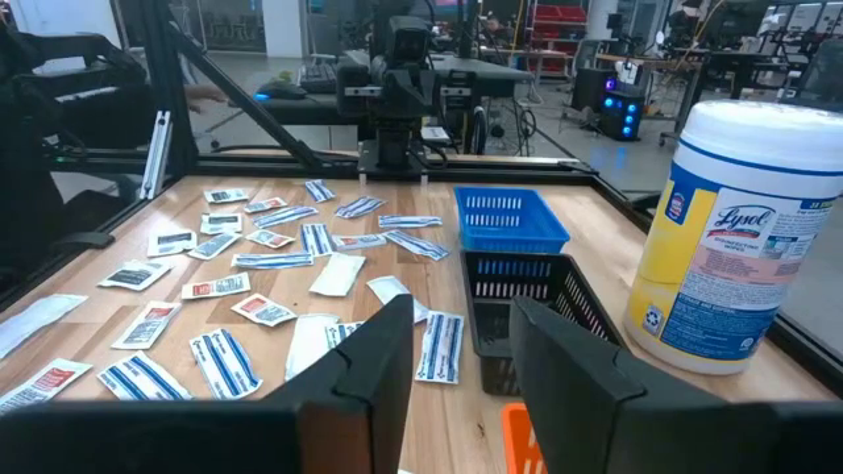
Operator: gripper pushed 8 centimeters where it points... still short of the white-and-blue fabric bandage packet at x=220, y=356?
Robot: Yes
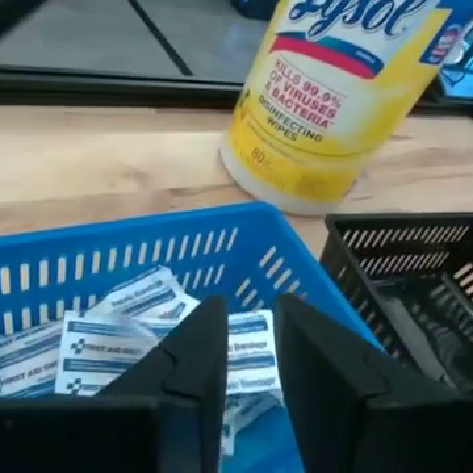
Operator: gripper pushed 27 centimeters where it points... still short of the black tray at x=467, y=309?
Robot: No
